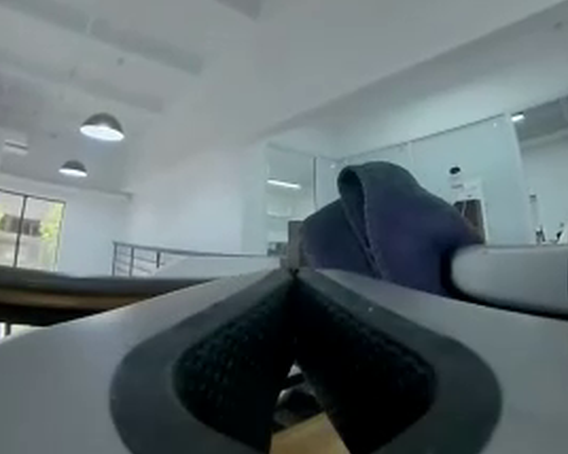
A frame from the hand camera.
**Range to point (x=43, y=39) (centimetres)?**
Point (x=43, y=39) sits about 360 centimeters away.

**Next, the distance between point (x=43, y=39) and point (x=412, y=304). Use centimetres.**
That's roughly 572 centimeters.

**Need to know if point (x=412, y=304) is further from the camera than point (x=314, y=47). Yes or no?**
No

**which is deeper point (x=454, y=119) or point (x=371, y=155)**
That would be point (x=371, y=155).

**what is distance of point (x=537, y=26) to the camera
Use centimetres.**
About 163 centimeters.

